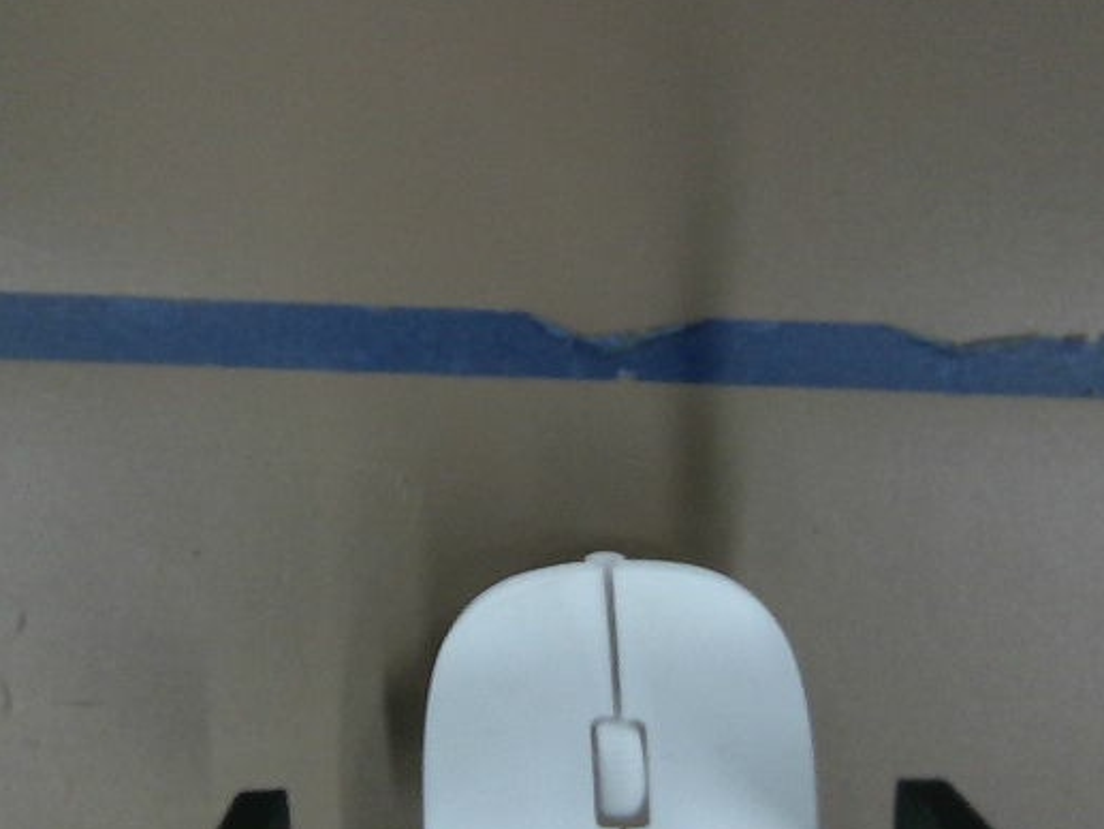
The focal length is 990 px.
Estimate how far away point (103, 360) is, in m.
0.150
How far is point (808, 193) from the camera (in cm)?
14.5
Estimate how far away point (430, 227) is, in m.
0.146
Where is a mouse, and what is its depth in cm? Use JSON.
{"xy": [620, 780], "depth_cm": 14.1}
